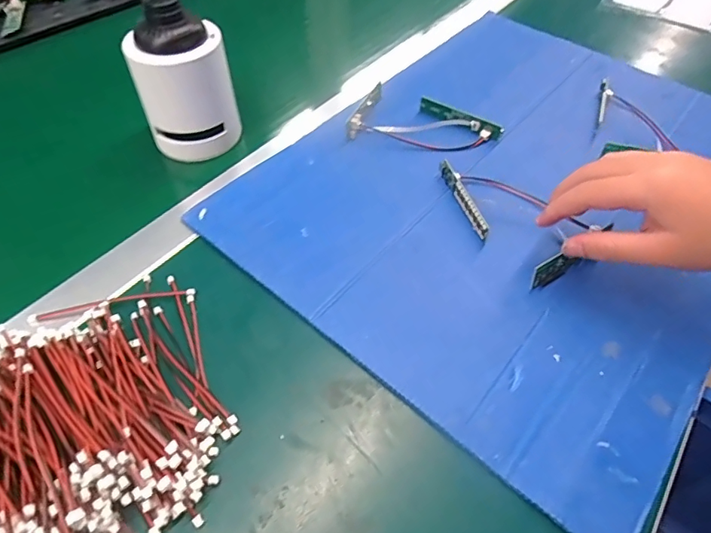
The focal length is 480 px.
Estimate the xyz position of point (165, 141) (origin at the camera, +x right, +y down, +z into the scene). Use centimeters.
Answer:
(-16.9, -11.1, 42.6)

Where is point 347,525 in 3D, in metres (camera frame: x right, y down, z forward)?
(-0.004, 0.140, 0.258)

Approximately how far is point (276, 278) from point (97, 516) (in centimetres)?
17.5

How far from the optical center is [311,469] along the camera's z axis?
27.4cm

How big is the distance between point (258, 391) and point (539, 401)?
174 mm

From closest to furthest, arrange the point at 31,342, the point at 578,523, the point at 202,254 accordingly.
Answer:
the point at 578,523
the point at 31,342
the point at 202,254

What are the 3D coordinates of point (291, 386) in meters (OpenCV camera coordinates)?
(-0.041, 0.076, 0.305)

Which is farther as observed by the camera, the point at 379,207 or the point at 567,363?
the point at 379,207

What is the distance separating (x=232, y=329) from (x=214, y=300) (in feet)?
0.092

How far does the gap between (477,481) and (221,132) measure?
345 mm

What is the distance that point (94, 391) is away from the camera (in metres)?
0.273

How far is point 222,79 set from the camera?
41.0cm

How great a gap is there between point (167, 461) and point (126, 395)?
0.160 feet

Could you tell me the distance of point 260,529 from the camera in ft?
0.834

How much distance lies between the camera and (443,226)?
38.4 centimetres

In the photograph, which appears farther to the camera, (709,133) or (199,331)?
(709,133)

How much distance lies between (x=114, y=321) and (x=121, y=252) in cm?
7.7

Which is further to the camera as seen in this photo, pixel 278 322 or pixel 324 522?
pixel 278 322

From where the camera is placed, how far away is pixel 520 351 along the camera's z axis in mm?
316

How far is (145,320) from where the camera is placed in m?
0.326

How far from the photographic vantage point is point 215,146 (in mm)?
439

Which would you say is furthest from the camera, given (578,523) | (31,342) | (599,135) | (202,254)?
(599,135)

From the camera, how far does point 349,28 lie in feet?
3.758
